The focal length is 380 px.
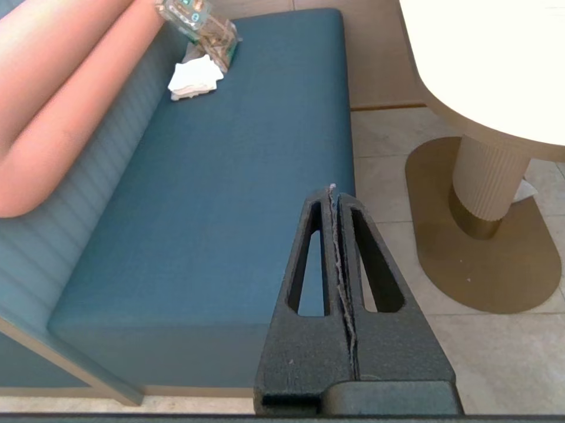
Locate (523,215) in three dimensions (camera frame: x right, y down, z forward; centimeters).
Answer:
(75.3, 1.2, 116.7)

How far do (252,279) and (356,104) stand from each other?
122.6 centimetres

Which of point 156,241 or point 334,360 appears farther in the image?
point 156,241

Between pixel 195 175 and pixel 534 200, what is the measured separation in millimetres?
1066

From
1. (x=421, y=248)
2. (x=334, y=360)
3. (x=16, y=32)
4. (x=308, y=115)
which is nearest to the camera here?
(x=334, y=360)

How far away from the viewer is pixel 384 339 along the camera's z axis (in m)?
0.080

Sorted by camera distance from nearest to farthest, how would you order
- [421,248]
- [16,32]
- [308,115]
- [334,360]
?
1. [334,360]
2. [16,32]
3. [308,115]
4. [421,248]

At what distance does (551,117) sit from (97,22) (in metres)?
0.791

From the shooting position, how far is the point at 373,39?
1404 millimetres

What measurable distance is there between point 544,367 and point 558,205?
0.562 meters

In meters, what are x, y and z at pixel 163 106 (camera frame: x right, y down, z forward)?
(-0.308, -0.274, 1.017)

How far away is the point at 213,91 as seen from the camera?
102.8 centimetres

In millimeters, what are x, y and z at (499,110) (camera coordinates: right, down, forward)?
(220, -103, 381)

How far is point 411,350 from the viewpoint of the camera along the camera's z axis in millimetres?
77

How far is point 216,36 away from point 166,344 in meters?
0.843

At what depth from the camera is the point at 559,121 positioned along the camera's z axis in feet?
1.172

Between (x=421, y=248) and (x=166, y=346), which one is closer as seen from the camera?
(x=166, y=346)

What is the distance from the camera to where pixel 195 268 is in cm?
64.0

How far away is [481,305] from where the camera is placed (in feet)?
3.278

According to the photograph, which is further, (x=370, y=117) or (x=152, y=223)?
(x=370, y=117)

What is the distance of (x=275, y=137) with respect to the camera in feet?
2.780

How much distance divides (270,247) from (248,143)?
29.2 centimetres

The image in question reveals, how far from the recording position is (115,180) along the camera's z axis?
83.4 cm
